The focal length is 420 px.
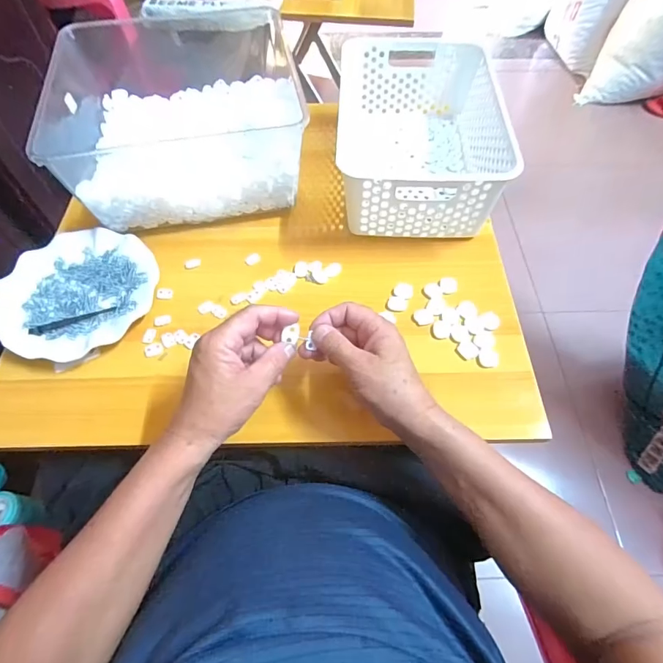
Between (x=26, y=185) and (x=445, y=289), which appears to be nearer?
(x=445, y=289)

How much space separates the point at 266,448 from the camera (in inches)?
17.27

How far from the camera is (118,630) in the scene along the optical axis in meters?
0.31

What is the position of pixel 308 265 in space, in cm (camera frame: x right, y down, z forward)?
(-2.9, -8.5, 53.2)

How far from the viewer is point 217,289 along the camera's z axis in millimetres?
521

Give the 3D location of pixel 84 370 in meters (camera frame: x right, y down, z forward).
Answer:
(-0.274, 0.043, 0.462)

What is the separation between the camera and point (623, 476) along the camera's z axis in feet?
2.85

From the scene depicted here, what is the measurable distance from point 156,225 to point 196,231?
1.97 inches

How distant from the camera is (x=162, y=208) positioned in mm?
532

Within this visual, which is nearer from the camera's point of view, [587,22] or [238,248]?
[238,248]

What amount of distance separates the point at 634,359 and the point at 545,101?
1.44 m

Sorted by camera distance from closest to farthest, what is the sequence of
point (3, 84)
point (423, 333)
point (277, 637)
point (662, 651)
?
point (277, 637) → point (662, 651) → point (423, 333) → point (3, 84)

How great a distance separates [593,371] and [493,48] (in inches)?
66.01

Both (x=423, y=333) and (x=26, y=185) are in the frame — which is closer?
(x=423, y=333)

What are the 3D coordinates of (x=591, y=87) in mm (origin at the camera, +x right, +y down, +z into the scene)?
(972, -912, 1556)

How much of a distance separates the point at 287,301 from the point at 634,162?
70.14 inches

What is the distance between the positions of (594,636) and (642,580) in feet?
0.18

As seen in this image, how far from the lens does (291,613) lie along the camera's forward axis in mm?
263

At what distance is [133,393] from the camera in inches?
17.64

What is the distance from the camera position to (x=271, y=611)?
0.26m

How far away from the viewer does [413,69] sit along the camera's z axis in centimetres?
63.9

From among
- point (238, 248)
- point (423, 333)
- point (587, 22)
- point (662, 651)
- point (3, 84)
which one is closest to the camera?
point (662, 651)

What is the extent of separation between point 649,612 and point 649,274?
2.118 ft
